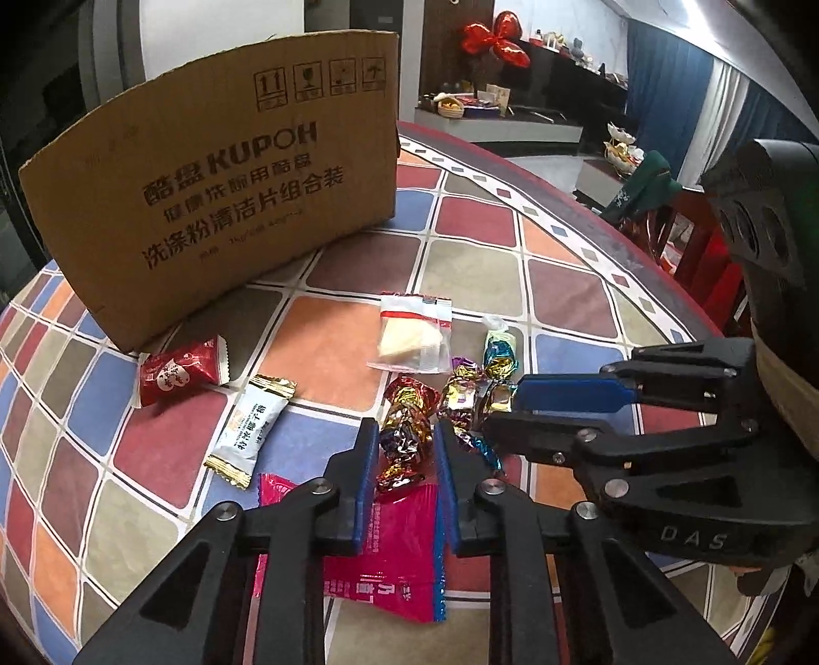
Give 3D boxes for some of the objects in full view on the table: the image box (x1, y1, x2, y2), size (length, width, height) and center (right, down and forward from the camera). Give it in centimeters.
- red snack packet: [133, 337, 229, 408], [6.7, 2.8, 1.9], [-12.9, 2.2, 14.0] cm

